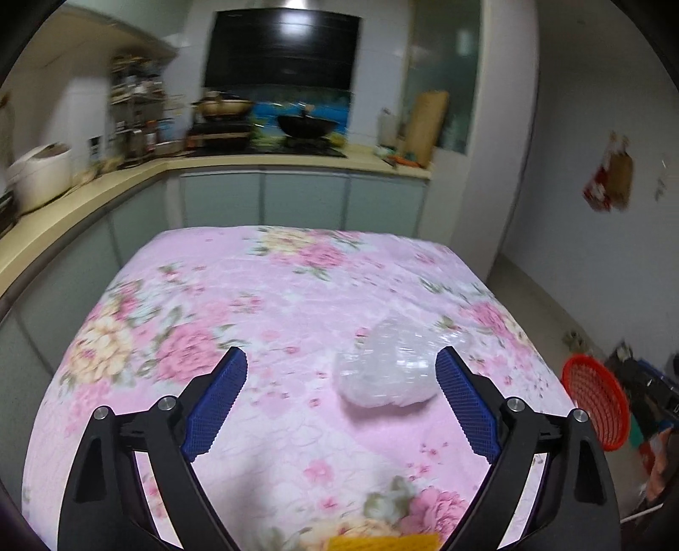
<question>Check whether the spot at pixel (340, 93) lies at a greater depth than the spot at pixel (127, 232). Yes or no?</question>
<answer>Yes</answer>
<question>Which is the far one, the spot at pixel (439, 182) or the spot at pixel (165, 363)?</question>
<answer>The spot at pixel (439, 182)</answer>
<question>Measure the spot at pixel (378, 98) to the spot at pixel (165, 363), straight line. No need to be exact. Spell it out.</question>
<answer>Sixty-seven inches</answer>
<question>camera-to-spot at pixel (378, 98) minus camera-to-spot at pixel (210, 110)? No need to be exact. Spell it out.</question>
<answer>Sixteen inches</answer>
<question>Please report the distance between the lens and the spot at pixel (211, 184). No need to be exact. Spell it out.</question>
<answer>Thirty-seven inches</answer>
<question>distance between the spot at pixel (127, 232) and the spot at pixel (210, 110)? No need to be exact. Spell it out.</question>
<answer>Twenty-seven inches</answer>
